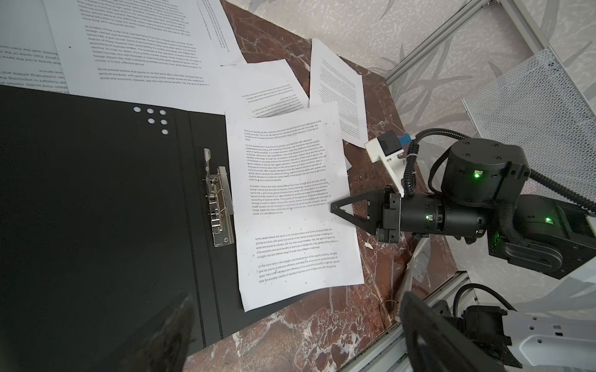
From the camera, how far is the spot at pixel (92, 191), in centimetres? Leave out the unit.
23.2
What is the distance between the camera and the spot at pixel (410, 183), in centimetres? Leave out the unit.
29.2
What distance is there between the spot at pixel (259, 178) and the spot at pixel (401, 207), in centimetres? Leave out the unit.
22.5
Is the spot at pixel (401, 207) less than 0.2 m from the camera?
Nope.
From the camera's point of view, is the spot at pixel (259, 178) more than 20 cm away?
Yep.
